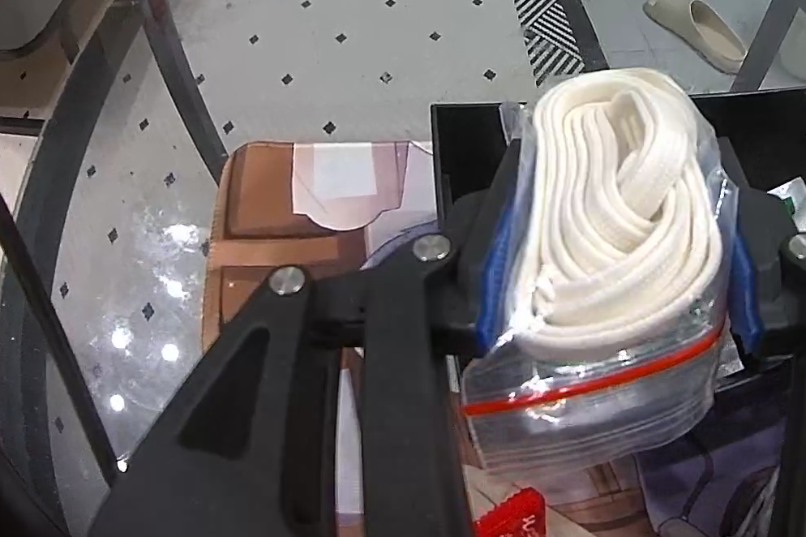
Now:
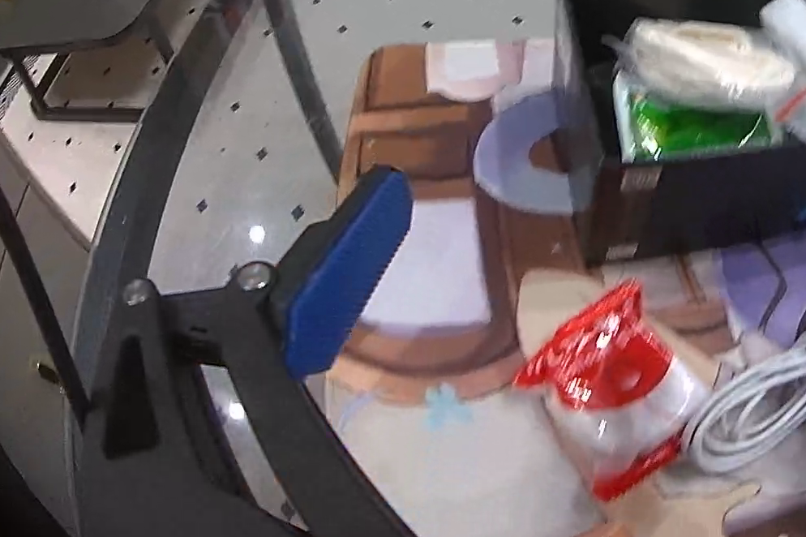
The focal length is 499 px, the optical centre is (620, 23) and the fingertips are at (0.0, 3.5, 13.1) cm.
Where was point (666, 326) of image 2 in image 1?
[572, 522]
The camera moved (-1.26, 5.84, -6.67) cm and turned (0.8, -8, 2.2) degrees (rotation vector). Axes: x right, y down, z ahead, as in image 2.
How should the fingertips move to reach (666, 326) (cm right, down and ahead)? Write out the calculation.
Match in image 1: (572, 522)
Lens distortion: too large to triangulate
Estimated depth ≈ 17.5 cm
Right of the camera ≈ 1.8 cm
Down from the camera ≈ 12.3 cm
From the fingertips = (right, down, depth) − fingertips = (1.8, 12.3, 17.5) − (0.0, 3.5, 13.1) = (1.8, 8.8, 4.4) cm
Between the fingers? no
